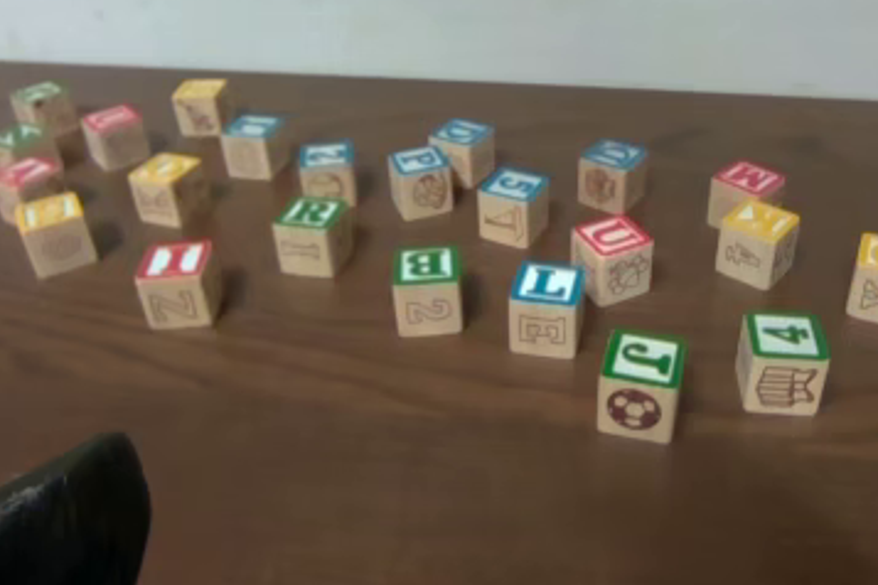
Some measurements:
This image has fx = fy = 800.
The z-distance from the camera to the cube at pixel x=643, y=362 is 31.3 centimeters.
To center on the cube at pixel x=643, y=362, the arm must translate right.
